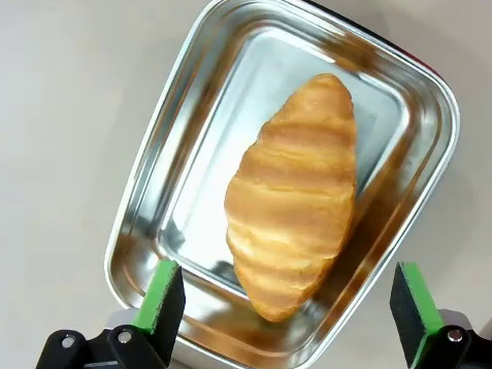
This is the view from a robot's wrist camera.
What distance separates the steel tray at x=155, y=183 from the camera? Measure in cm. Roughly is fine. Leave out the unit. 19
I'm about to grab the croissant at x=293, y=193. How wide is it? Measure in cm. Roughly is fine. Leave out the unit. 7
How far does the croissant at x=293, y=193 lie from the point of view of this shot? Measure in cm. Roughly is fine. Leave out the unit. 18
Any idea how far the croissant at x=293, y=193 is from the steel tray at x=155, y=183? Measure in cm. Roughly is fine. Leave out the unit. 8
